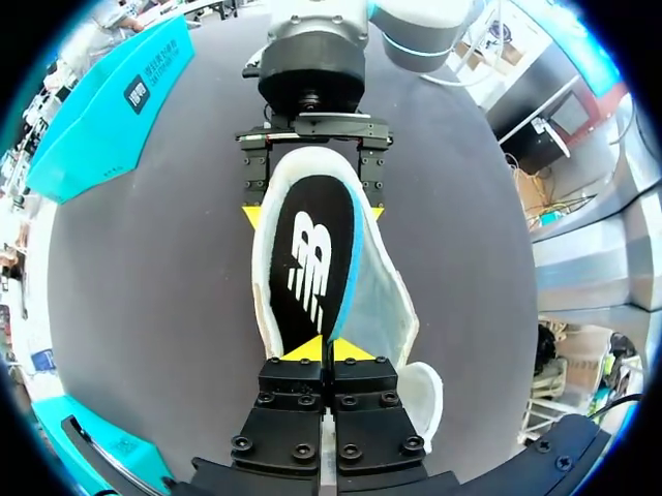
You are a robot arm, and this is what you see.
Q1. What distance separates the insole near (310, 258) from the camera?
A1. The depth is 0.108 metres.

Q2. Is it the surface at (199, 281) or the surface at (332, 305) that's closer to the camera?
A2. the surface at (332, 305)

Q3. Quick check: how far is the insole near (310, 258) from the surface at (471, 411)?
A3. Approximately 0.326 metres.

